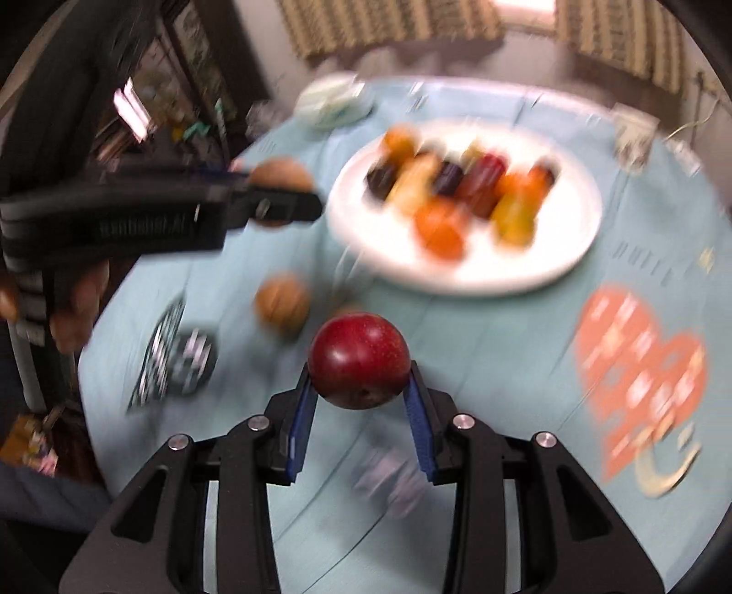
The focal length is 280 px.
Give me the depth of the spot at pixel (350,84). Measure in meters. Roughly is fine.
Around 0.37 meters.
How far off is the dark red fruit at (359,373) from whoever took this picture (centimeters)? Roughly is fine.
Around 10 centimeters.
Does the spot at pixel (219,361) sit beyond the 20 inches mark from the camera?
No.
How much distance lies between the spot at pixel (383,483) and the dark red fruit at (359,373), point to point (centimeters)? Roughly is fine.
Around 10 centimeters.
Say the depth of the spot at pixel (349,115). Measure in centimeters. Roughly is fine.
Around 40 centimeters.
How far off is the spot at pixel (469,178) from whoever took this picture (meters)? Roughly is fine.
Around 0.21 meters.
